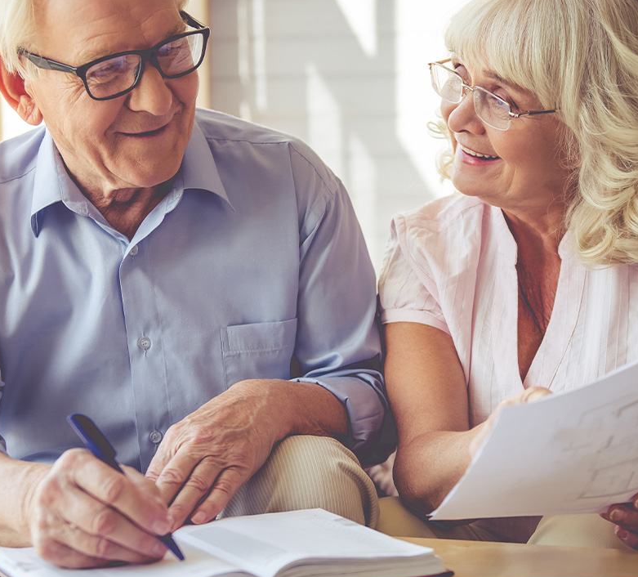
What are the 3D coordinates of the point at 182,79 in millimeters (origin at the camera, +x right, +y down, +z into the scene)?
(-218, -333, 1381)

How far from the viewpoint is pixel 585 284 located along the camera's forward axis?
142 cm

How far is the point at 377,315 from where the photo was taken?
5.23 ft

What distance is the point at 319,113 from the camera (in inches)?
179

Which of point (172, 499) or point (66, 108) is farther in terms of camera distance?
point (66, 108)

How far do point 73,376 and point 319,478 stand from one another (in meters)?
0.50

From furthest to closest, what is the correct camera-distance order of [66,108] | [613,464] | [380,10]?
[380,10], [66,108], [613,464]

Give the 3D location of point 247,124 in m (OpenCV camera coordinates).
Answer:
(-0.14, -0.32, 1.67)

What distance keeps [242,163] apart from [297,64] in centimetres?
313

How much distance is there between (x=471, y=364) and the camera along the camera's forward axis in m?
1.47

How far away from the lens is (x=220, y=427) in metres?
1.17

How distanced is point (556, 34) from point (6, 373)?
1.04 metres

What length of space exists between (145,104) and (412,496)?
0.73m

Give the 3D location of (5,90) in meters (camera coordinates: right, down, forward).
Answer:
(-0.53, -0.33, 1.46)

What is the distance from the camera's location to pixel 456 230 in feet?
5.11

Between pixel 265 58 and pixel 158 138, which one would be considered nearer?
pixel 158 138

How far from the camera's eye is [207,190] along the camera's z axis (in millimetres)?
1480

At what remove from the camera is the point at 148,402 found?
1.43 metres

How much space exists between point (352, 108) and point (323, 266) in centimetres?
312

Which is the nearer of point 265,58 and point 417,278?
point 417,278

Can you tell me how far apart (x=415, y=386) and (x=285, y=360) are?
24 centimetres

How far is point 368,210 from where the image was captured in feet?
15.0

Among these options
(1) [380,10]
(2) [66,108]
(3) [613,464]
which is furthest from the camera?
(1) [380,10]
